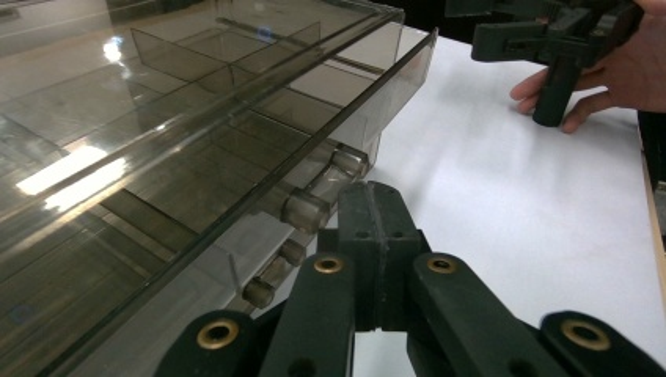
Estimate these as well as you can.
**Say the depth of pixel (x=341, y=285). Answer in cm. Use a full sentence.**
The camera sees pixel (x=341, y=285) at a depth of 6.4 centimeters.

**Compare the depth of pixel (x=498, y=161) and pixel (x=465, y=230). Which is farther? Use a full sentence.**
Of pixel (x=498, y=161) and pixel (x=465, y=230), the one sitting further away is pixel (x=498, y=161).

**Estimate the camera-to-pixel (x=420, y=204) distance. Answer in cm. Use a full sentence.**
Measured from the camera, pixel (x=420, y=204) is 21.7 centimeters away.

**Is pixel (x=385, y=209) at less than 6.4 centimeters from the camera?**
No

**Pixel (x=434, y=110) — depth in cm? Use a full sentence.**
From the viewpoint of this photo, pixel (x=434, y=110) is 30.1 centimeters away.

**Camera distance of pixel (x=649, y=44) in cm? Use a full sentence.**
Pixel (x=649, y=44) has a depth from the camera of 25.0 centimeters.

